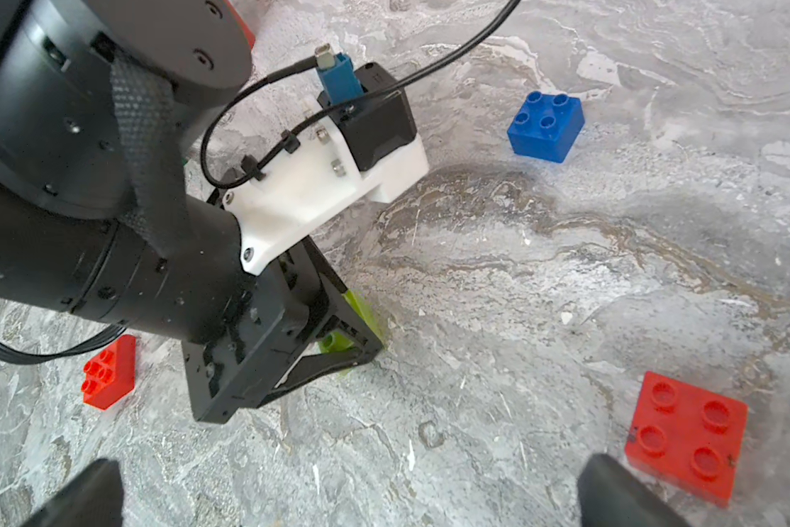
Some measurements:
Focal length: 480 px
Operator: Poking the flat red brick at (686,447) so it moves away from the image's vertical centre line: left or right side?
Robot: left
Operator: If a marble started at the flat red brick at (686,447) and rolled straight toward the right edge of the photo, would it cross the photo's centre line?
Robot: no
